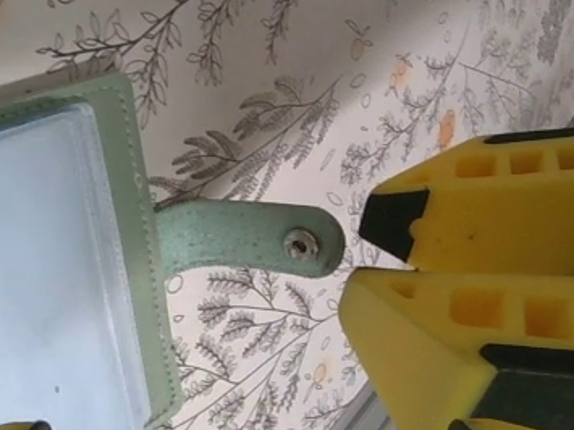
Query: For this image, determine the depth of the spot at pixel (498, 340).
1) 226 millimetres 2) 116 millimetres
Result: 2)
Query: What's the distance to the spot at pixel (254, 130) from the camera position?
1) 406 millimetres 2) 203 millimetres
Result: 2)
Query: Which is nearer in depth, the spot at pixel (149, 42) or the spot at pixel (189, 316)?
1) the spot at pixel (189, 316) 2) the spot at pixel (149, 42)
Result: 2)
Query: What's the as-the-crow-flies distance from the spot at pixel (149, 42) to the spot at pixel (131, 246)?
1) 30 millimetres 2) 53 millimetres
Result: 2)
Query: depth of the spot at pixel (348, 403)
1) 194 millimetres 2) 305 millimetres
Result: 2)
